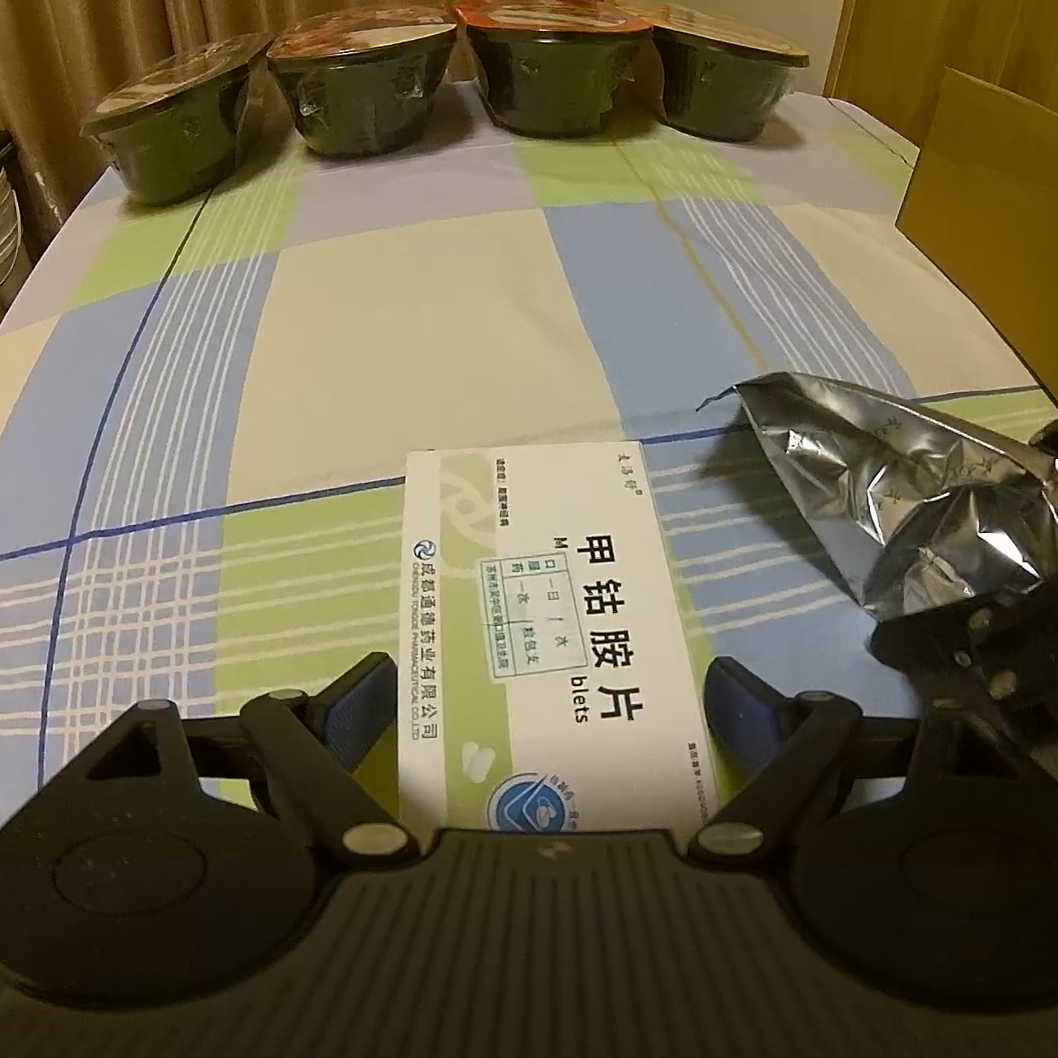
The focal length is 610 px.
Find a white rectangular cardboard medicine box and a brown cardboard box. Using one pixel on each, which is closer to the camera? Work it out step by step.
White rectangular cardboard medicine box: pixel (557, 619), depth ≈ 14.8 cm
Brown cardboard box: pixel (1029, 220), depth ≈ 22.5 cm
Depths: 14.8 < 22.5
Closer to the camera: white rectangular cardboard medicine box
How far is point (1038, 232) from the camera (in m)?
0.22
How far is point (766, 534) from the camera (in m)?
0.19
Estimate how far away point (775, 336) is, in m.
0.25
